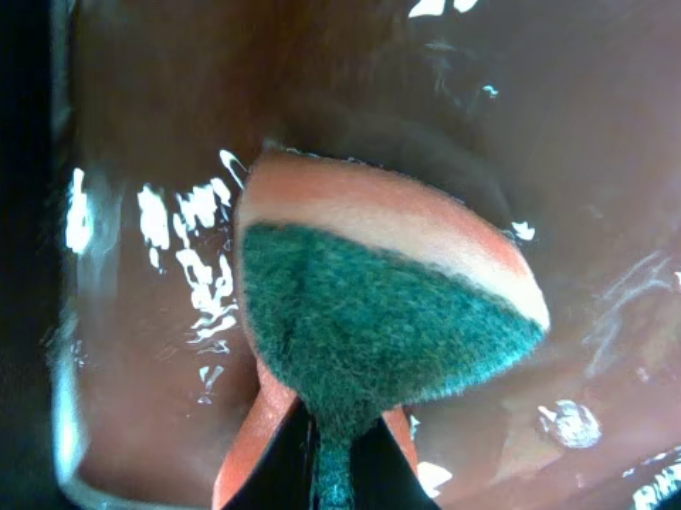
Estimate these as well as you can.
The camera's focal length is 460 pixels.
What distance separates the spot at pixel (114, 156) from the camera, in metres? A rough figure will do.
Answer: It's roughly 0.08 metres from the lens.
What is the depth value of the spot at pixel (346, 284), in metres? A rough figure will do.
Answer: I'd estimate 0.08 metres.
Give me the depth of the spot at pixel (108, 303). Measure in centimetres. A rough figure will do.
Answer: Close to 10 centimetres.
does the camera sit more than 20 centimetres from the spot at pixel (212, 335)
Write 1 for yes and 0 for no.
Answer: 0
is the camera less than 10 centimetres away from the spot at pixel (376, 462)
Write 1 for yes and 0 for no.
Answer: 1
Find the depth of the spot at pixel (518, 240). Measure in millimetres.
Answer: About 93 millimetres.
